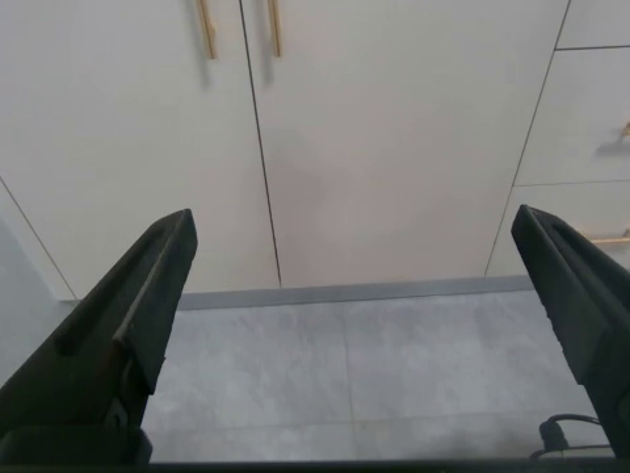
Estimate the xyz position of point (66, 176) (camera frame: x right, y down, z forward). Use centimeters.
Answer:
(-36.9, -8.9, 64.6)

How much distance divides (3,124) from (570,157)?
2.749 feet

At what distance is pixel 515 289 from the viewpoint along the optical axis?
0.936 m

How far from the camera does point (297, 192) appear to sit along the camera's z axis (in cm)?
69.8

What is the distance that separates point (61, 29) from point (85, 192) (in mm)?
241

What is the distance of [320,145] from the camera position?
0.642m

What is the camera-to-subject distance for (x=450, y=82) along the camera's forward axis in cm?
58.6

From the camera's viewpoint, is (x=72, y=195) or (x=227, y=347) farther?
(x=227, y=347)

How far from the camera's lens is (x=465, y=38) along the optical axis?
21.54 inches

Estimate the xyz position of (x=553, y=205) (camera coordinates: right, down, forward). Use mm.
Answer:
(423, -55, 747)

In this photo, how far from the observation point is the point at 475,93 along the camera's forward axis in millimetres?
600

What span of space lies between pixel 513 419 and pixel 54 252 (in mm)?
858

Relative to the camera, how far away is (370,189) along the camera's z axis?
2.306 ft

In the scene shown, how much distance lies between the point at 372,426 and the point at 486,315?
0.342 m

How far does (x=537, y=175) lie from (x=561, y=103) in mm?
127

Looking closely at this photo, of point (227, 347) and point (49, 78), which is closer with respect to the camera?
point (49, 78)

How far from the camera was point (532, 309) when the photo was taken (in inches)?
35.49

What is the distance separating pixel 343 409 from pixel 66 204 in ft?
1.913

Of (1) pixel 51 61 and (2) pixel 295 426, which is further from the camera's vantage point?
(2) pixel 295 426

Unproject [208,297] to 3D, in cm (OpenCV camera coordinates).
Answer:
(-22.4, 12.8, 90.9)

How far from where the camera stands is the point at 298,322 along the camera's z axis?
0.914 metres
